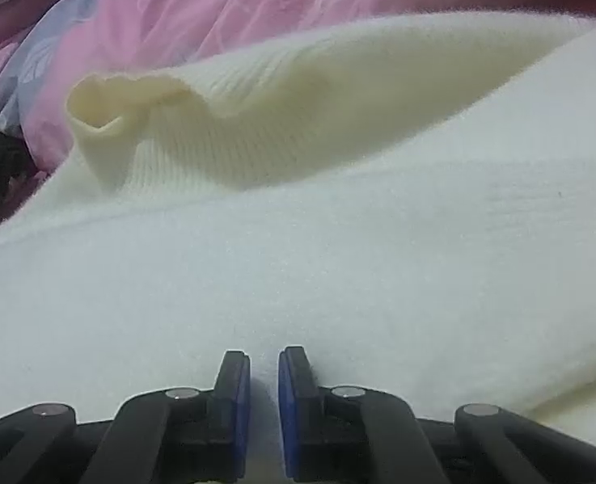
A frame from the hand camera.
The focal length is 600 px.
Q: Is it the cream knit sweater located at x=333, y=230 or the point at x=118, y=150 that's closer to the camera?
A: the cream knit sweater located at x=333, y=230
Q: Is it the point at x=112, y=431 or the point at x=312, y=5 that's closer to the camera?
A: the point at x=112, y=431
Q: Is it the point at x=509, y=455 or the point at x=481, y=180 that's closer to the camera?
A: the point at x=509, y=455
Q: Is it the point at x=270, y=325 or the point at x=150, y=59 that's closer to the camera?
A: the point at x=270, y=325
